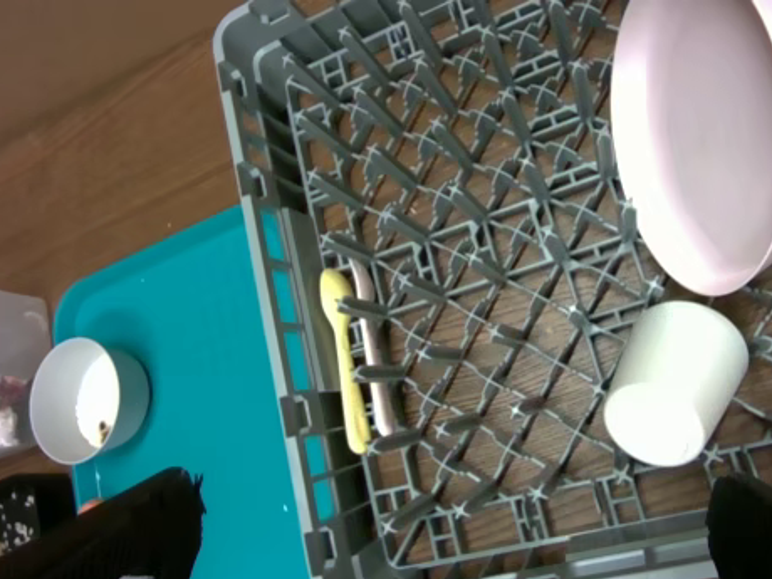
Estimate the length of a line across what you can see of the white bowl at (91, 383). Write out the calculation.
True span ≈ 11.5 cm
Opposite edges: (33, 384), (140, 426)
Span in the image = √((140 − 33)² + (426 − 384)²) = 115 px
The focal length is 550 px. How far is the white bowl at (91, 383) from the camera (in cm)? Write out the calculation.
Distance = focal length × true span / span in the image = 550 × 11.5 / 115 = 55.0 cm
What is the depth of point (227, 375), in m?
0.527
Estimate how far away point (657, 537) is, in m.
0.361
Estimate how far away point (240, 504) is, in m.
0.503
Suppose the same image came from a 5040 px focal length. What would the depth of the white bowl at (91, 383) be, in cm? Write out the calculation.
Distance = focal length × true span / span in the image = 5040 × 11.5 / 115 = 504.0 cm
